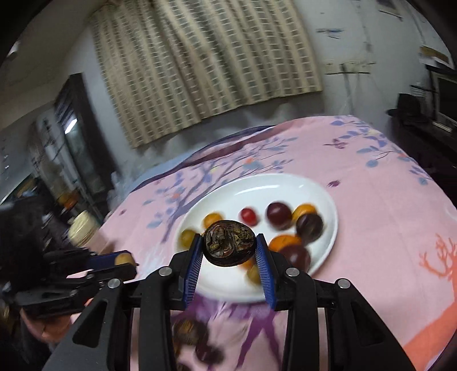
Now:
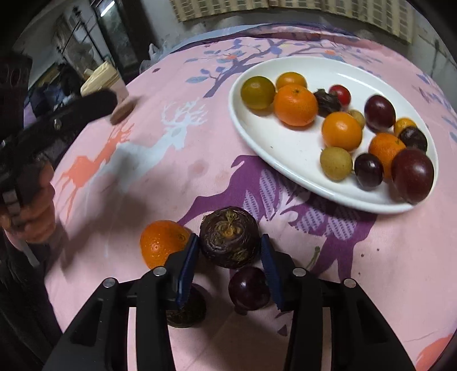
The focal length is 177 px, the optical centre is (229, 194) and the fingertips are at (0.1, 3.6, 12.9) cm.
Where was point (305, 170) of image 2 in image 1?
[233, 287]
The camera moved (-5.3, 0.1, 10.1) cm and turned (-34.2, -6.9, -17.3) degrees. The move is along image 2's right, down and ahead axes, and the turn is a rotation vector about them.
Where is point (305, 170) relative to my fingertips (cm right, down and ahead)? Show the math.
In image 1: (233, 287)
Lens distortion: too large to triangulate
Estimated depth: about 13.6 cm
Right of the camera: about 6.3 cm
Down from the camera: about -2.0 cm
From the fingertips = (right, down, depth) - fingertips = (6.3, -2.0, 13.6) - (0.1, 3.6, 12.9) = (6.2, -5.6, 0.7) cm
Would the fingertips close on that exact spot? no
